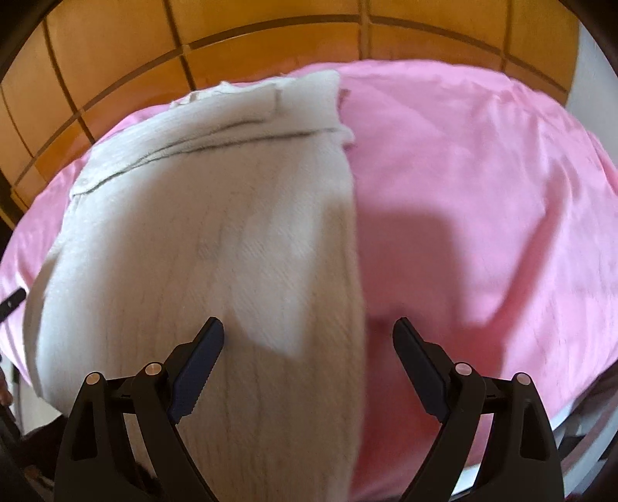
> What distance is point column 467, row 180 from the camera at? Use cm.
19.2 cm
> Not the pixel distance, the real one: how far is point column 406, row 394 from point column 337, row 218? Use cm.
12.7 cm
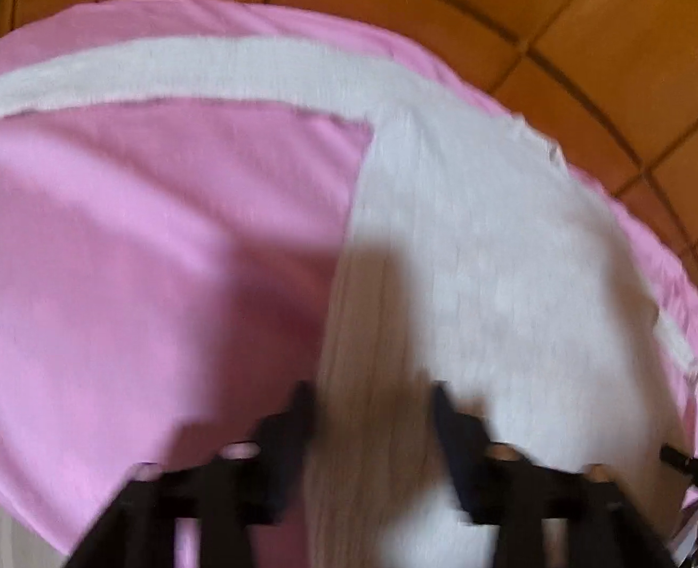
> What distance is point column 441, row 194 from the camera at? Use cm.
22.7 cm
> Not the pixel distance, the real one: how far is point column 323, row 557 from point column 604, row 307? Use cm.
33.0 cm
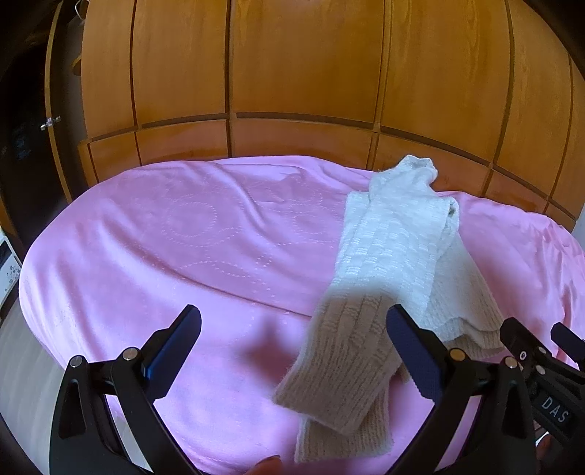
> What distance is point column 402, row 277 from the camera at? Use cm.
22.3 cm
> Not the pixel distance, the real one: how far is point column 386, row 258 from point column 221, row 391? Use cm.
22.5 cm
